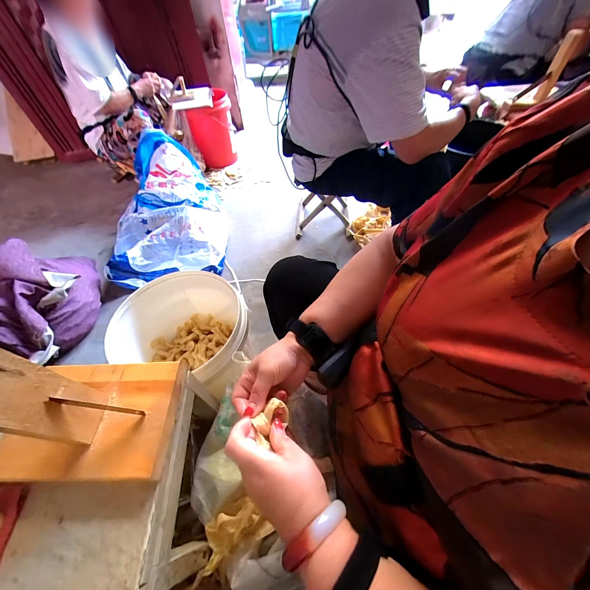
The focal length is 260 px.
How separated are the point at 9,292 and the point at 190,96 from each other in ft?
4.291

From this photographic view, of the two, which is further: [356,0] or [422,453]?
[356,0]

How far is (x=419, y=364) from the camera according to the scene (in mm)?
212

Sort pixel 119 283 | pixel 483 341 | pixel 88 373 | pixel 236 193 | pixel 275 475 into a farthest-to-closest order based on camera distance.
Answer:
pixel 236 193 → pixel 119 283 → pixel 88 373 → pixel 275 475 → pixel 483 341

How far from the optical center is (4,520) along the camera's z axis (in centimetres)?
29.7

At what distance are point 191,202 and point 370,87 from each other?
0.937 meters

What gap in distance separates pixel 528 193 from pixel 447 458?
0.200 metres

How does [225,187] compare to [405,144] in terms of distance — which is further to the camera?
[225,187]

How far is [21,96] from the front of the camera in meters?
1.617

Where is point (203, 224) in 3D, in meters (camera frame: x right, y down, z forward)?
(-0.414, -0.318, 1.157)

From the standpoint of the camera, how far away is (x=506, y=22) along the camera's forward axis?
1.393 meters

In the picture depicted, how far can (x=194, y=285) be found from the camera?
2.286ft

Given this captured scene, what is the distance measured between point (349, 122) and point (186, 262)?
2.620 feet

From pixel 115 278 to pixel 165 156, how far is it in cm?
62.0

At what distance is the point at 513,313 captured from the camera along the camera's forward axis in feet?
0.560

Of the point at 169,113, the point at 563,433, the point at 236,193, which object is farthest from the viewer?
the point at 169,113

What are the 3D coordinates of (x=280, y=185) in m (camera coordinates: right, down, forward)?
(-0.087, -0.674, 1.581)

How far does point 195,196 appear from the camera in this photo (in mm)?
1267

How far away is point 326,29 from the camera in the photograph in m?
0.627

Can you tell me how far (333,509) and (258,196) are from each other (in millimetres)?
1512

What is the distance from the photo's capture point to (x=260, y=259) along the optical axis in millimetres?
1151

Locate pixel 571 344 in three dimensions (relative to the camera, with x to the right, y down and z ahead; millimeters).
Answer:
(155, 28, 144)
